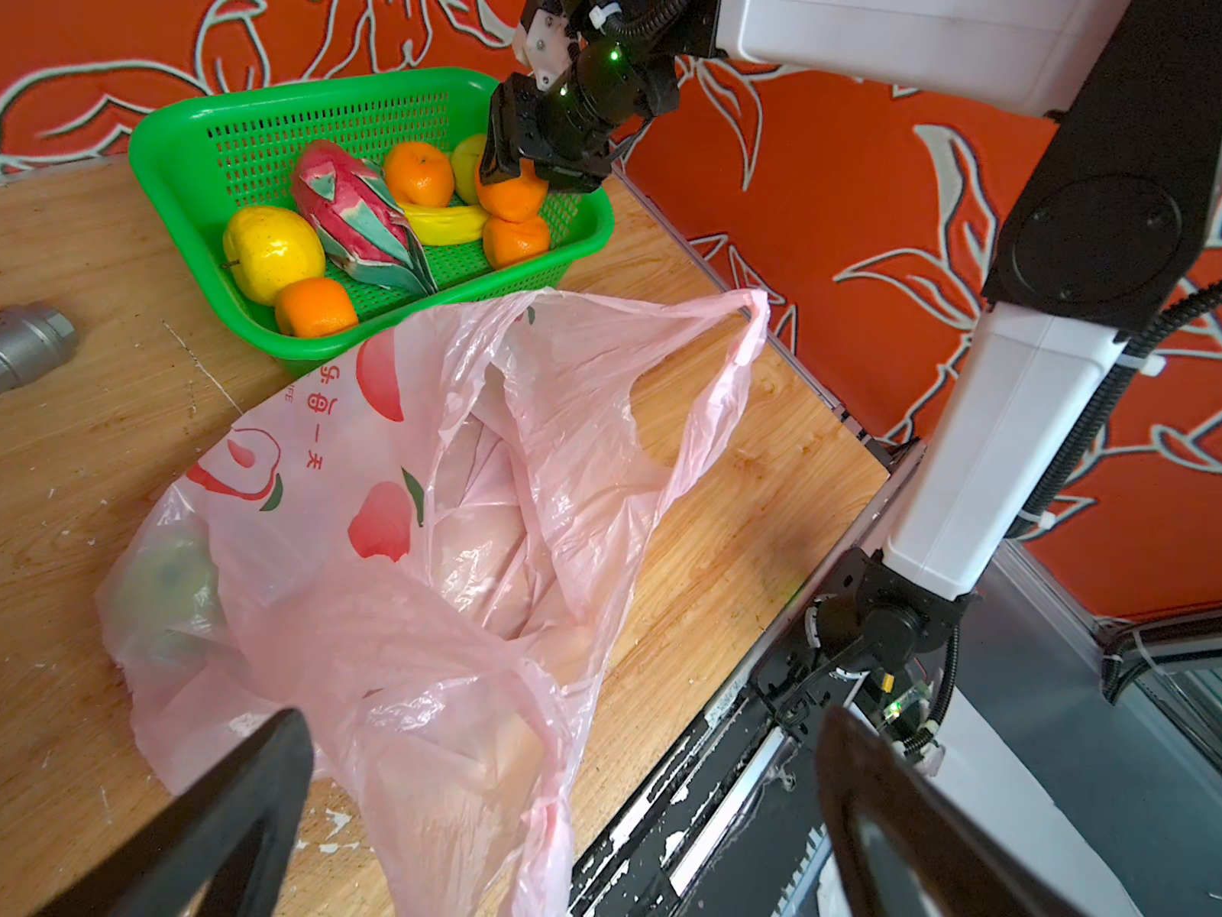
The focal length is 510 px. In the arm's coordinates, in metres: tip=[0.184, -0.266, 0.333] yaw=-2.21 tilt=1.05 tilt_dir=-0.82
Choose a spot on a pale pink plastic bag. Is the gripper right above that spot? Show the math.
Pale pink plastic bag: at (463, 581)
Where the gripper would land: (422, 768)
Offset right in the picture ~ 0.017 m
Offset up in the picture ~ 0.121 m
Picture right, in the arm's axes = (cos(yaw), sin(yaw)) = (cos(-2.21), sin(-2.21)) = (-0.597, -0.803)
Picture up, in the arm's axes = (-sin(yaw), cos(yaw)) = (0.803, -0.597)
Move = offset right * picture right + offset up * picture up = 0.017 * (-0.597, -0.803) + 0.121 * (0.803, -0.597) = (0.087, -0.086) m
New position = tip + move = (0.184, -0.266) + (0.087, -0.086) = (0.271, -0.352) m
Length of the move = sqrt(0.087**2 + (-0.086)**2) = 0.122 m
Lined up (within 0.02 m)? 0.122 >= 0.02, so no
